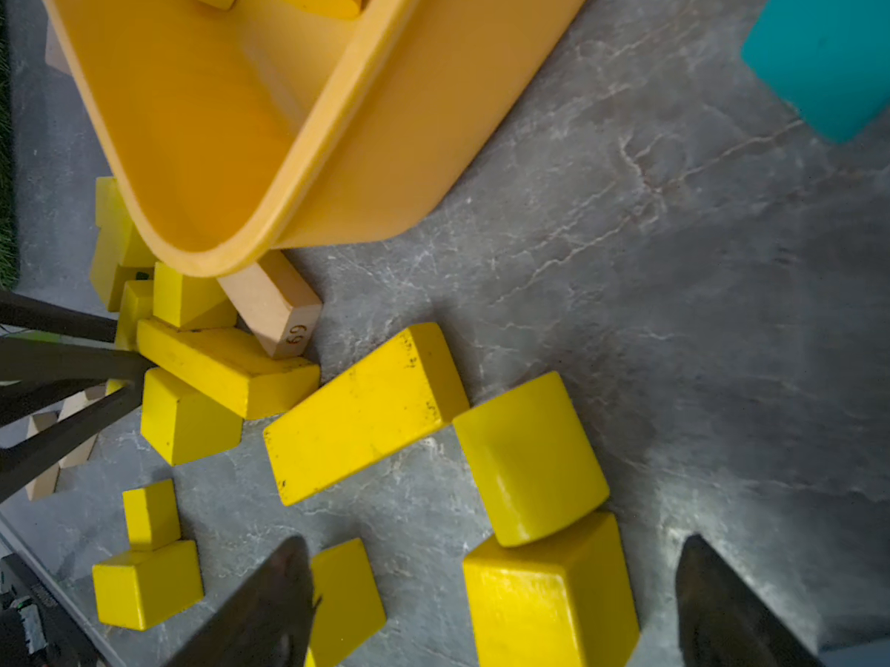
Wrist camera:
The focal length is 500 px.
[request] If each object's y is its pixel distance from the top edge of the image, which is nearer zero, the yellow cube seen at (526,447) or the smaller cube seen at (348,617)?
A: the yellow cube
B: the smaller cube
[reply] A
[request] Would a block dropped immediately to the image-right of the smaller cube seen at (348,617) crowd the space between the smaller cube seen at (348,617) and the block seen at (551,595)?
A: no
B: yes
[reply] B
[request] Interpolating halfway from the yellow cube seen at (526,447) toward the smaller cube seen at (348,617), is the new point to the left or right of where you started?
A: left
B: right
[reply] A
[request] If you index the photo as a matrix with rows counted from the top, does the yellow cube seen at (526,447) sit in a later row than the smaller cube seen at (348,617)?
A: no
B: yes
[reply] A
